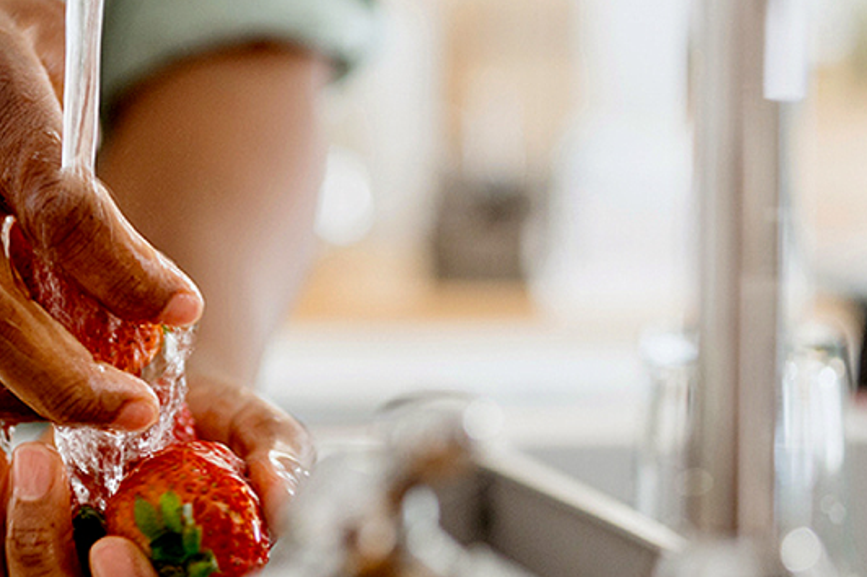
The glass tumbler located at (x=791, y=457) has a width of 79 millimetres.
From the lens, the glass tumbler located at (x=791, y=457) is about 956 millimetres away.
